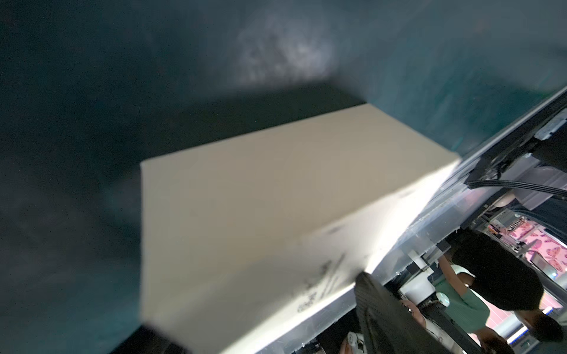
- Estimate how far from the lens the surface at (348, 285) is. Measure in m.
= 0.096
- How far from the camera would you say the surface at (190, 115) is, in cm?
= 5.5
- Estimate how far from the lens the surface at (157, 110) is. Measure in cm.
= 5.1
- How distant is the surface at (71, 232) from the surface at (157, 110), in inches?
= 1.8
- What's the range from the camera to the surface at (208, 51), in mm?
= 47
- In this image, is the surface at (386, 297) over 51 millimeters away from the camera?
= Yes
